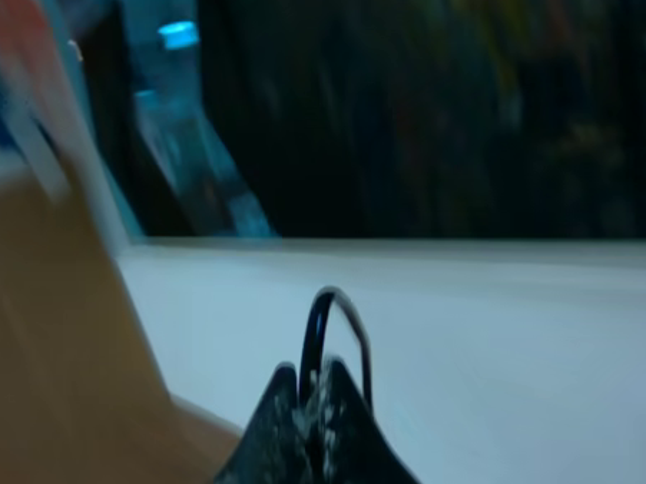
Prompt: what is distance of the point at [298, 254] to the camera
Roughly is fine.
Response: approx. 0.61 meters

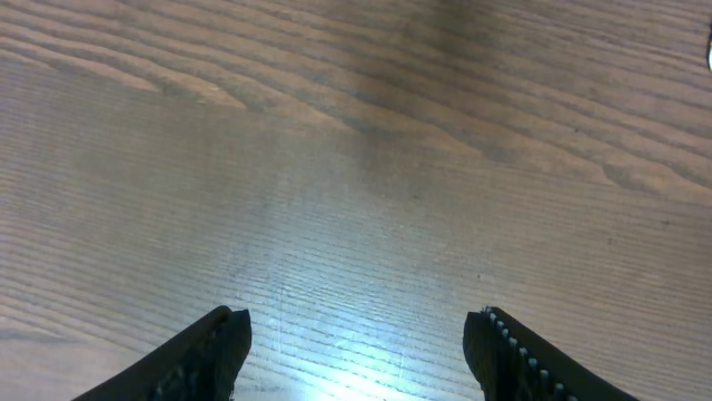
Prompt: what is distance of the point at [660, 187] to the camera
Roughly is fine.
Response: approx. 0.24 meters

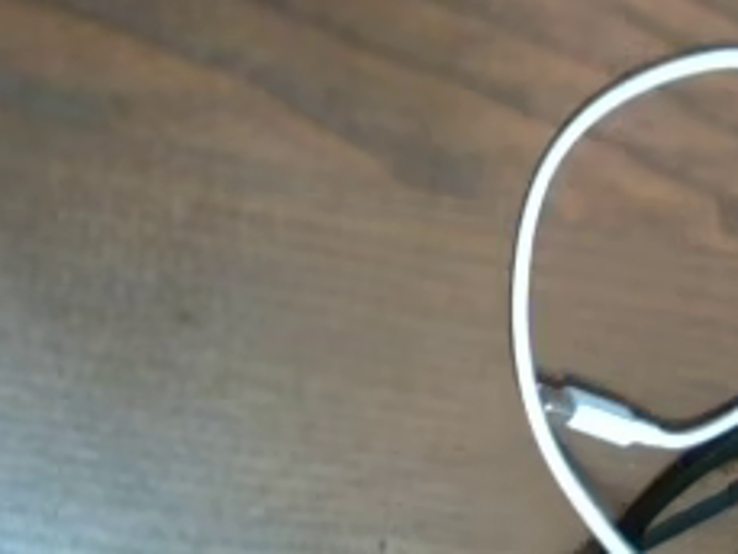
Prompt: what is distance of the point at [30, 417] to the camera
Roughly is fine.
Response: approx. 0.20 meters

